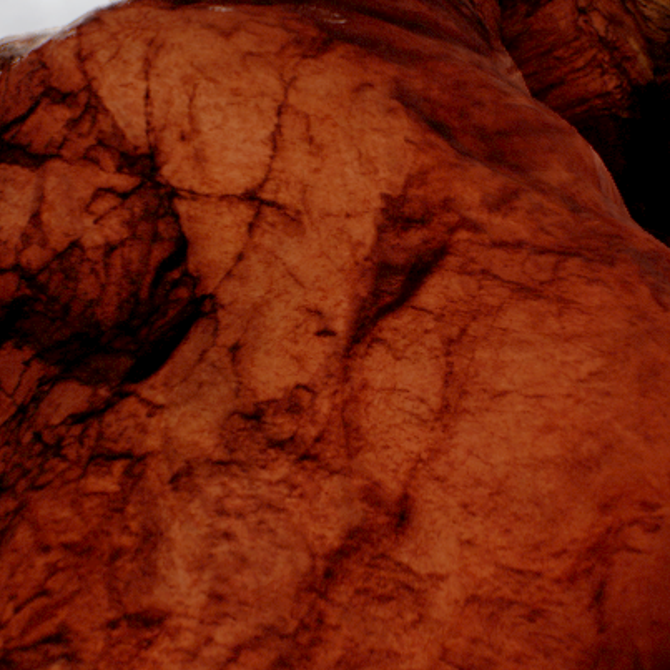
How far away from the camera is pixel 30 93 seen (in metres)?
8.66

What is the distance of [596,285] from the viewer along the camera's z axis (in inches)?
291

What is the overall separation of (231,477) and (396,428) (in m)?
1.91

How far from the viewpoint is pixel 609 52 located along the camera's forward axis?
61.8 ft

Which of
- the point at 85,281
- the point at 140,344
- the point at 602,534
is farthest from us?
the point at 85,281

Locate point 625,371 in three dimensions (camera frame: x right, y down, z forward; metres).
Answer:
(3.98, 0.50, 6.90)

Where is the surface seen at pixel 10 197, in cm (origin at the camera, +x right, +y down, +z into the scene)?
(-478, -209, 844)

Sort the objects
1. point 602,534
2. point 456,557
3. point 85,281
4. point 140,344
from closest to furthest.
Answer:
point 456,557 → point 602,534 → point 140,344 → point 85,281

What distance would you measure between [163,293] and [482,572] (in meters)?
5.49

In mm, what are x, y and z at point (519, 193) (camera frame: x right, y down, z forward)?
(2867, -2184, 7823)

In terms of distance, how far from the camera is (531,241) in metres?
7.66

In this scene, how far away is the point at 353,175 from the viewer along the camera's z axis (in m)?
7.63

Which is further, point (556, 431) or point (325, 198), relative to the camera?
point (325, 198)

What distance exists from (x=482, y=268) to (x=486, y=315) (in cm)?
73

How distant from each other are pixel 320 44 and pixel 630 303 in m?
6.39

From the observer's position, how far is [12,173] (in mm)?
8481

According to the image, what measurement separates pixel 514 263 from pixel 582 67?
16.1 m

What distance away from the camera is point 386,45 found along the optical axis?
8556mm

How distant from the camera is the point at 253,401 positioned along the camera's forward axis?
6482 millimetres

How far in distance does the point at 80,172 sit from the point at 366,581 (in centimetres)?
687

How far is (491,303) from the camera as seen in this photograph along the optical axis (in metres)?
7.07

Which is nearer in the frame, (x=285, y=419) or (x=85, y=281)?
(x=285, y=419)

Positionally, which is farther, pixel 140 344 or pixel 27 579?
pixel 140 344
